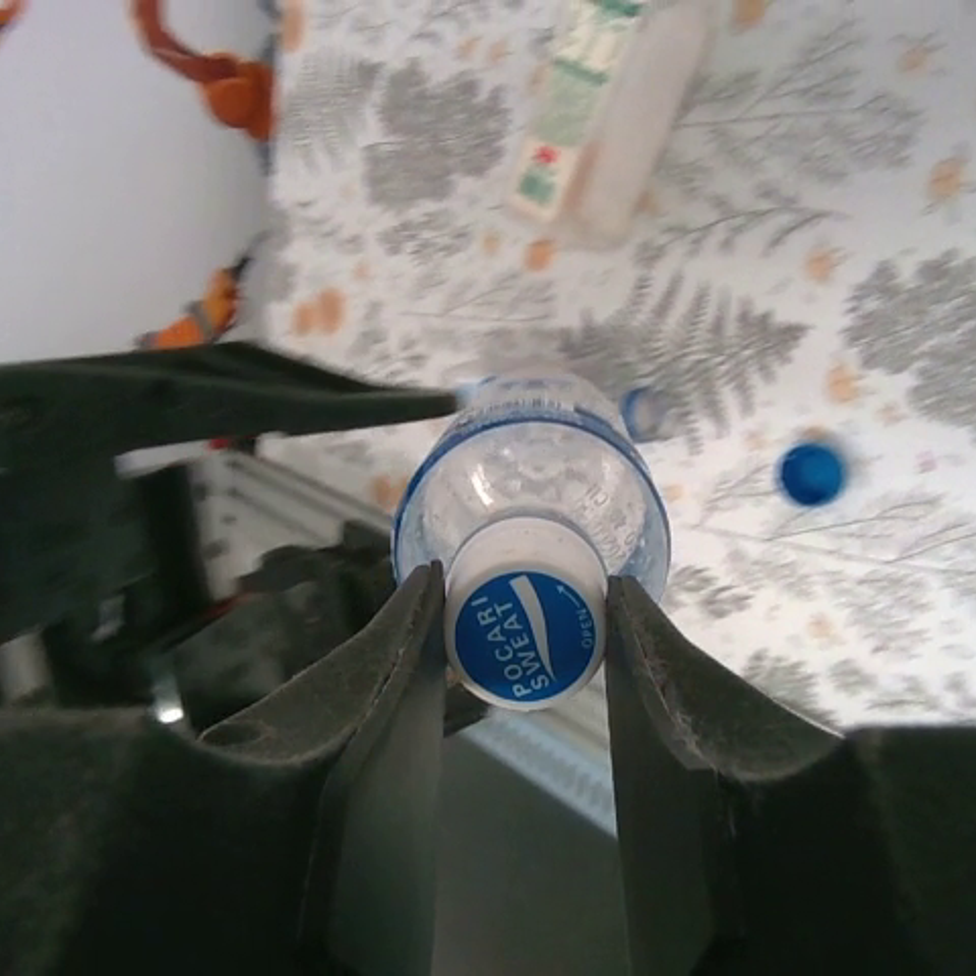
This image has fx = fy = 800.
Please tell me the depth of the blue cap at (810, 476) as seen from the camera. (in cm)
39.0 centimeters
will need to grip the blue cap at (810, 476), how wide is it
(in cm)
3.1 centimeters
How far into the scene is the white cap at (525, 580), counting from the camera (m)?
0.131 meters
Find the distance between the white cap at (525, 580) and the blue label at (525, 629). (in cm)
2.1 centimeters
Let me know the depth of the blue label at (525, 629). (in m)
0.110 meters
